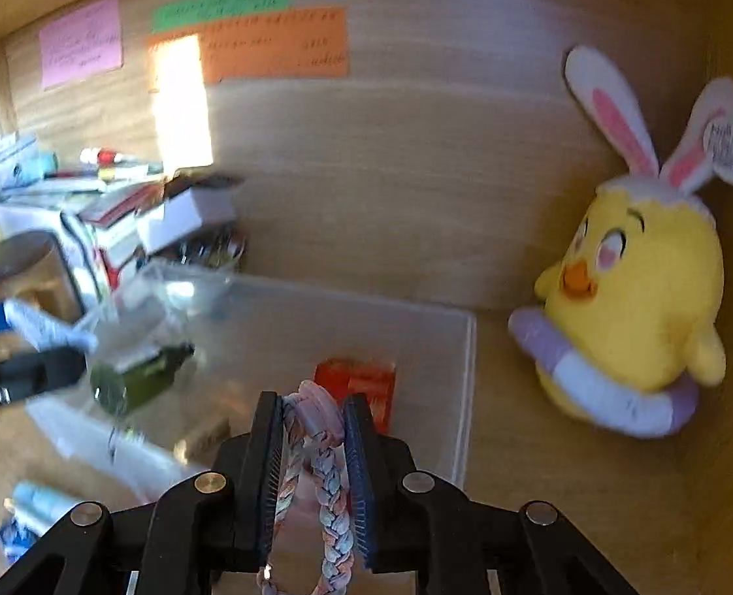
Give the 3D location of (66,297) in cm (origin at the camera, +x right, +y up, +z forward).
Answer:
(-26.4, 0.1, 28.6)

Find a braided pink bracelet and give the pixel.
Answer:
(329,524)

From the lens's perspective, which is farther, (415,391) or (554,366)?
(415,391)

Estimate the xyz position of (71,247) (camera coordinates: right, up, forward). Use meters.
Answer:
(-0.261, 0.047, 0.289)

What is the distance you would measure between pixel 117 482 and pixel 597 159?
1.454ft

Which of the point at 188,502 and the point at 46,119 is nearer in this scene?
the point at 188,502

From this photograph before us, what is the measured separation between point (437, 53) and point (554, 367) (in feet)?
0.810

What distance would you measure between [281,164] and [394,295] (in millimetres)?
170

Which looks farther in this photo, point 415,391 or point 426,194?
point 426,194

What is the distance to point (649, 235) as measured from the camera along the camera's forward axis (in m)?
0.201

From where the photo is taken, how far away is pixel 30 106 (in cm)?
34.7

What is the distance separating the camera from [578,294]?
244 mm

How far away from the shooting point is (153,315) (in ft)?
1.006

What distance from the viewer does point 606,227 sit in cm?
23.0

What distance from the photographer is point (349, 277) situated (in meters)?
0.405

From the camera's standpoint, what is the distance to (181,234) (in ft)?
1.070

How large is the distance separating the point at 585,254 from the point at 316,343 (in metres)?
0.207

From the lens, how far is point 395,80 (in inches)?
11.71
